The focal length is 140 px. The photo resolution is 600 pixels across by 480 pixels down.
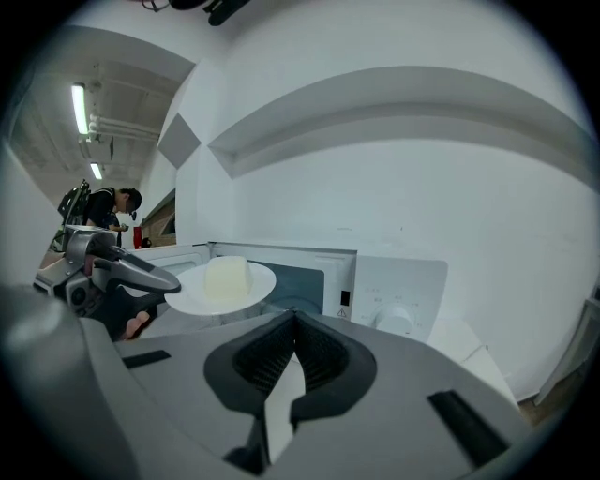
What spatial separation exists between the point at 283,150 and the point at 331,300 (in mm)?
592

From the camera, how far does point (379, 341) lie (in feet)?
0.197

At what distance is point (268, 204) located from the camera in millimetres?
595

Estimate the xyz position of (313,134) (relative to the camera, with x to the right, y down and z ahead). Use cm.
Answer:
(5.5, -40.9, 46.9)

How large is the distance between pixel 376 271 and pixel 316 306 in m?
0.314

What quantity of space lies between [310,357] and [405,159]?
52.5 centimetres

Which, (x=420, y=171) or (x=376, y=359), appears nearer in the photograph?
(x=376, y=359)

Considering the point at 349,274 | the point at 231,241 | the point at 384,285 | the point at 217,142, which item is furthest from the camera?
the point at 217,142

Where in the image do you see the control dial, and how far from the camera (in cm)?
[394, 318], 11.4 cm

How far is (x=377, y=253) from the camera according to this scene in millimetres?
137

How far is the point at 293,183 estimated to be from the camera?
528 millimetres

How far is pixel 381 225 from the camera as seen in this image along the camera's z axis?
39.8cm

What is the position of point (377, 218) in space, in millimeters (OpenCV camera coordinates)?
(241, -68, 402)

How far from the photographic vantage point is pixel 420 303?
0.108 m

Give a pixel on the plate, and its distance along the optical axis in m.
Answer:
[189, 294], 0.140 m

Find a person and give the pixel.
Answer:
[108,208]

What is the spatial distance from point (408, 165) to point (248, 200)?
656 millimetres

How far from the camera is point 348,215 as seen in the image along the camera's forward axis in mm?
444

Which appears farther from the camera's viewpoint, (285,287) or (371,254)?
(285,287)

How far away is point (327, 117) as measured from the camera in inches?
17.09
